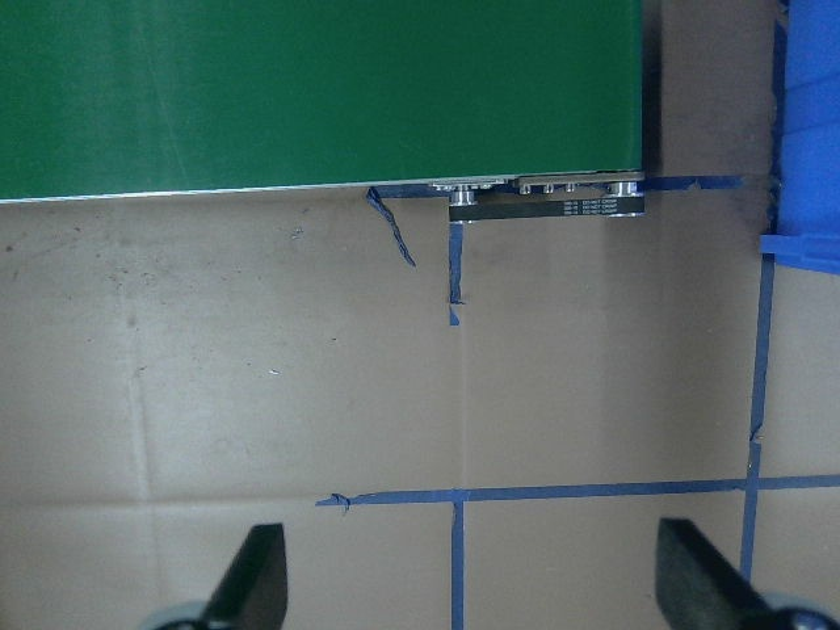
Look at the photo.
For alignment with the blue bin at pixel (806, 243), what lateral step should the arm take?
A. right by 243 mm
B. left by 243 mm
A
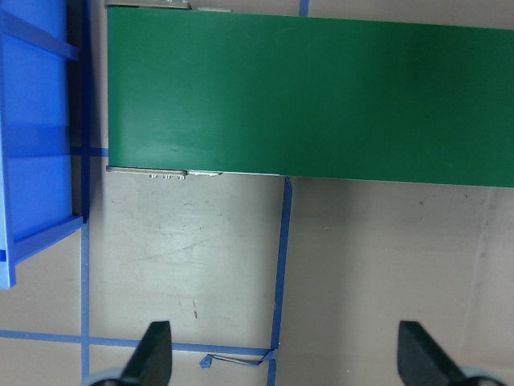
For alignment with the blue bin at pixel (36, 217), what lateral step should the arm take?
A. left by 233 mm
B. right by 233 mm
A
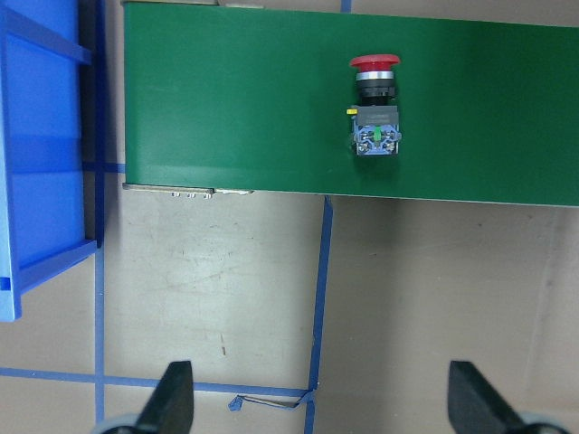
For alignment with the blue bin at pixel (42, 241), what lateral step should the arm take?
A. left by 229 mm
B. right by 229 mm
A
